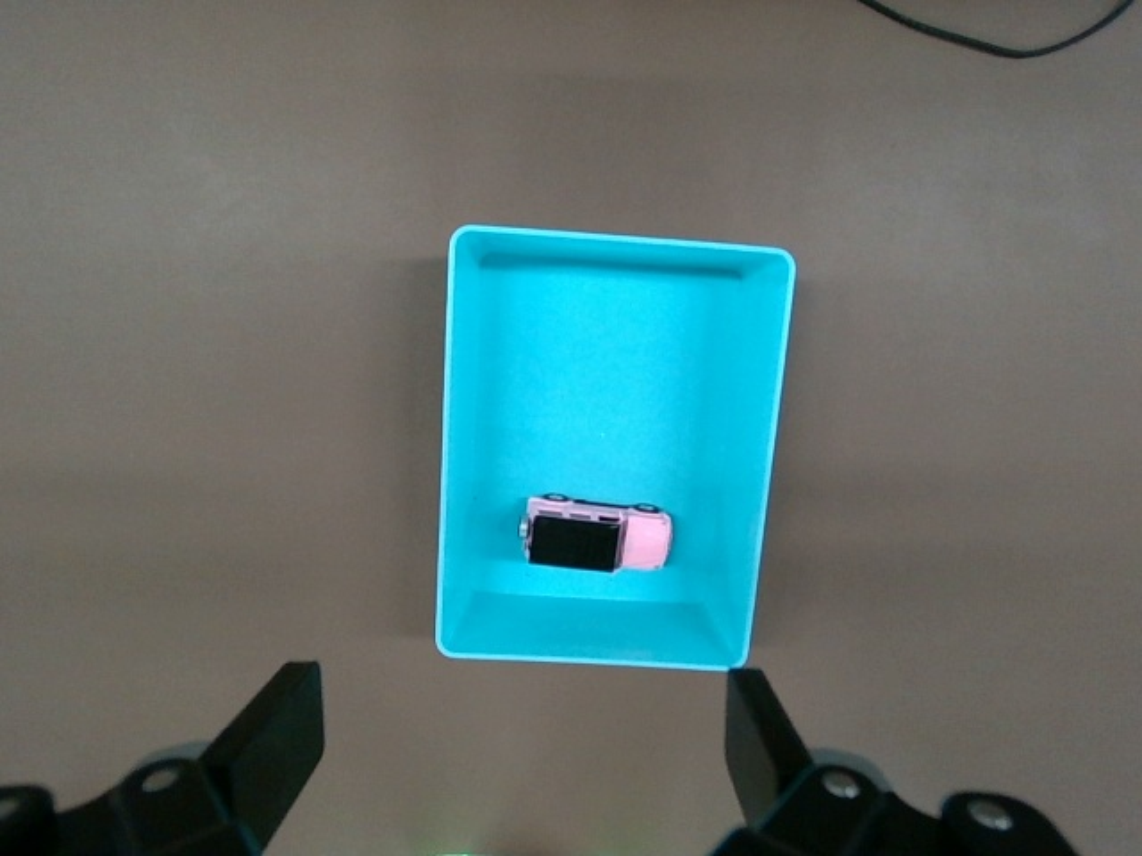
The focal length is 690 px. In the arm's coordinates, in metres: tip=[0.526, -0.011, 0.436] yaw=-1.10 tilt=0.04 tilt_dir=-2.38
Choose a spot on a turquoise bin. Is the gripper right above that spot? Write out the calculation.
Turquoise bin: at (616, 364)
Going straight down, the gripper lands at: (552, 422)
Gap right in the picture ≈ 0.055 m
Gap up in the picture ≈ 0.049 m
Picture right, in the arm's axes = (cos(yaw), sin(yaw)) = (cos(-1.10), sin(-1.10)) = (0.454, -0.891)
Picture up, in the arm's axes = (-sin(yaw), cos(yaw)) = (0.891, 0.454)
Move = gap right · picture right + gap up · picture up = 0.055 · (0.454, -0.891) + 0.049 · (0.891, 0.454) = (0.069, -0.027) m
Goal = tip + move = (0.526, -0.011) + (0.069, -0.027) = (0.595, -0.038) m
Length of the move = √(0.069² + (-0.027)²) = 0.074 m
Lined up (within 0.02 m)? 0.074 ≥ 0.02, so no
